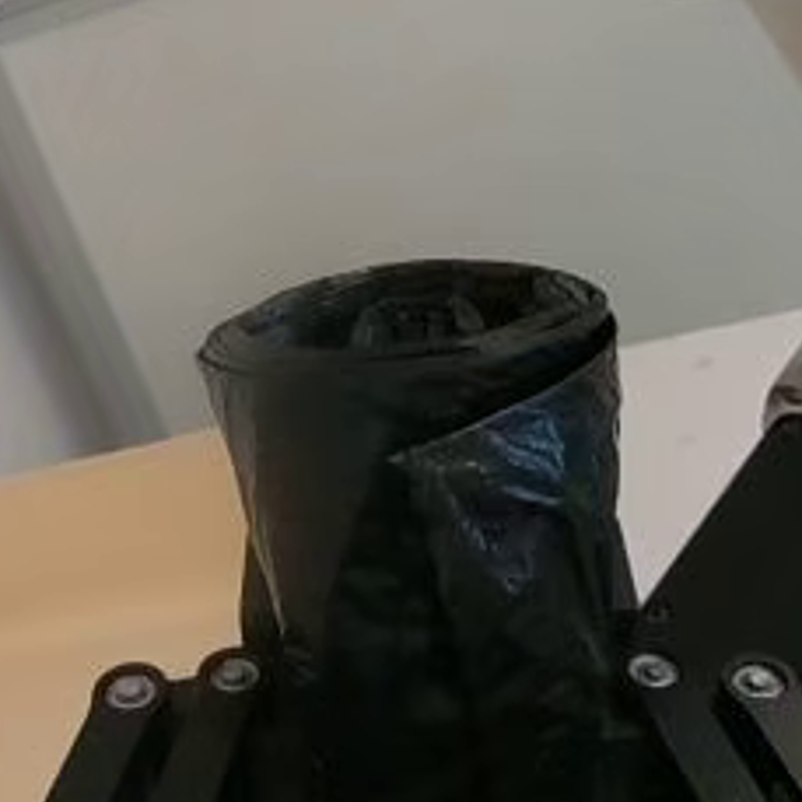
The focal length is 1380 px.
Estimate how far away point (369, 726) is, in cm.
15.1
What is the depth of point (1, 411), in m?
0.861
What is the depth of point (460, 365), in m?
0.139
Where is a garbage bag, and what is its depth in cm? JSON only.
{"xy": [415, 411], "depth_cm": 13.9}
